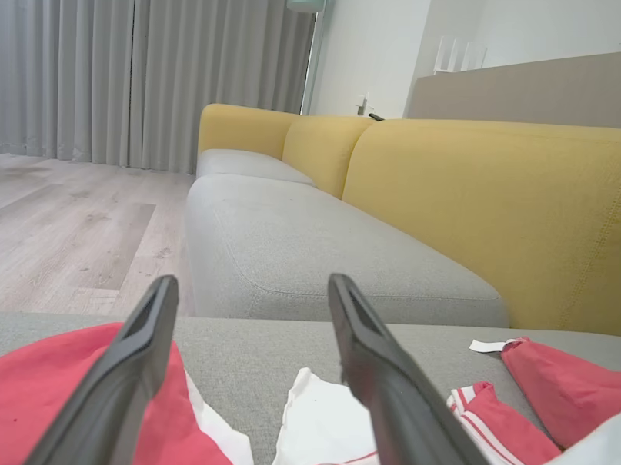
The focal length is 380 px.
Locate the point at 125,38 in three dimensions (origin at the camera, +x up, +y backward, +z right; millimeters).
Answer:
(1636, -3015, -1544)

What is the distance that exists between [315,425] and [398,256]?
0.586 meters

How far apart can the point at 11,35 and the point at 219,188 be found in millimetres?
2976

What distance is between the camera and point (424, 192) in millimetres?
1174

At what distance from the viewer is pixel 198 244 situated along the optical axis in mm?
988

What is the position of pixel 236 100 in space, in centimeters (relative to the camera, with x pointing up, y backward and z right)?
(120.2, -342.1, -67.2)

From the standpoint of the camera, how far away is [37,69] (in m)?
2.859

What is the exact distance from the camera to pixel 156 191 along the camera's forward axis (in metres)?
2.516

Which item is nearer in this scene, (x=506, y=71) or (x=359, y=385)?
(x=359, y=385)

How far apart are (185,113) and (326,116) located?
169.4 cm

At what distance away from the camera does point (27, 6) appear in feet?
8.937

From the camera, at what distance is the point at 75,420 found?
0.056 meters

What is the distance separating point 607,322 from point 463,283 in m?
0.262

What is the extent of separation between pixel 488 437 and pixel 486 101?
4.672 ft

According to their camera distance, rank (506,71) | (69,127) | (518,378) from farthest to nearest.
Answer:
(69,127) > (506,71) > (518,378)

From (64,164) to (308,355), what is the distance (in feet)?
11.016

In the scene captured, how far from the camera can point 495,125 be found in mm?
1058

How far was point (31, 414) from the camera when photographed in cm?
17.4

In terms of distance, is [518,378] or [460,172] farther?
[460,172]

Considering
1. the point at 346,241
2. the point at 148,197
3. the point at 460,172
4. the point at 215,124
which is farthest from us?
the point at 215,124

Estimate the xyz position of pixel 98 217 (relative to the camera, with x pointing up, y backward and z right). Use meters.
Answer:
(0.083, -1.761, -1.065)

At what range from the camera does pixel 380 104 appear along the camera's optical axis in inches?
84.76

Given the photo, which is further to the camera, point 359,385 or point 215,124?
point 215,124
